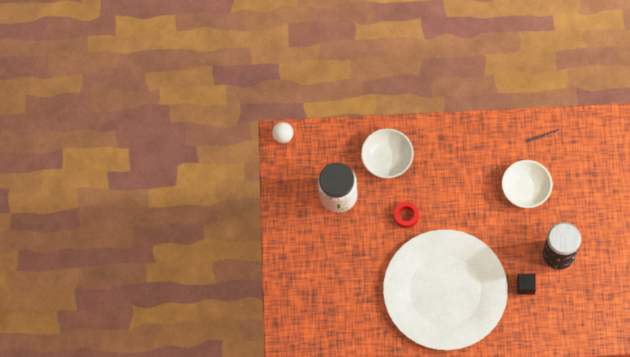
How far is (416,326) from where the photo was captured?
353.9 centimetres

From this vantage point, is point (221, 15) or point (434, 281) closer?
point (434, 281)

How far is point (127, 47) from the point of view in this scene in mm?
4717

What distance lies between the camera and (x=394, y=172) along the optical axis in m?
3.641

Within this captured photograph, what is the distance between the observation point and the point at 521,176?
363.3 centimetres

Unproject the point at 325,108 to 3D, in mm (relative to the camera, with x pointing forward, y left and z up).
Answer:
(4639, -28, 184)

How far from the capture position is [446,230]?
11.790 feet

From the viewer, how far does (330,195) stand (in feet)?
11.600

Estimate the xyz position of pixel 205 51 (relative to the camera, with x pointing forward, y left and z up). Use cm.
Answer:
(470.3, 29.2, 33.7)

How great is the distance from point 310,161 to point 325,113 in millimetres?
977

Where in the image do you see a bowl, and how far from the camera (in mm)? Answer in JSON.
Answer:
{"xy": [387, 153], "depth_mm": 3661}

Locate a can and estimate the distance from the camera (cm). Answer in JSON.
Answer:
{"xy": [562, 245], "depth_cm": 346.2}

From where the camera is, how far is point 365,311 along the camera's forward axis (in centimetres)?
356.5

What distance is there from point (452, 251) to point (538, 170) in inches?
9.64

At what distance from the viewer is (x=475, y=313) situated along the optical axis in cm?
354.7

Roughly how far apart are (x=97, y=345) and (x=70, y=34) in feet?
2.812

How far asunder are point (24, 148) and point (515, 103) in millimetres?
1292
